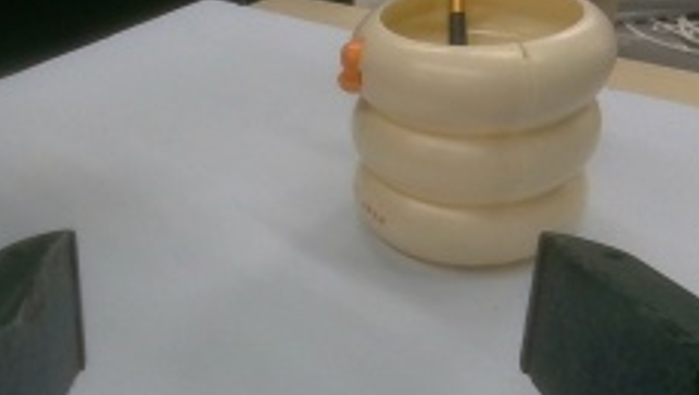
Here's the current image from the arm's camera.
From where the camera stands, is the holder at (x=484, y=126) or the spot at pixel (x=414, y=271) closer?

the holder at (x=484, y=126)

From where the camera stands, is the spot at pixel (x=159, y=192) or the spot at pixel (x=472, y=220) closer?

the spot at pixel (x=472, y=220)

Depth reading at the spot at pixel (x=296, y=332) in cm?

26.7 cm

How far does the camera sit from the spot at pixel (x=384, y=290) in cm?

28.7 cm

Give me the depth of the spot at pixel (x=460, y=320). Give it in cm.

27.2 cm

Please tell me the depth of the spot at pixel (x=226, y=274) as seen from the camera. Give it in cm.

29.7 cm

How far off is the spot at pixel (x=414, y=271) from the holder at (x=484, y=126) in cm?

7.5 cm

How far is it from the spot at pixel (x=472, y=220) over to the spot at pixel (x=159, y=192) in cm?

17.2 cm

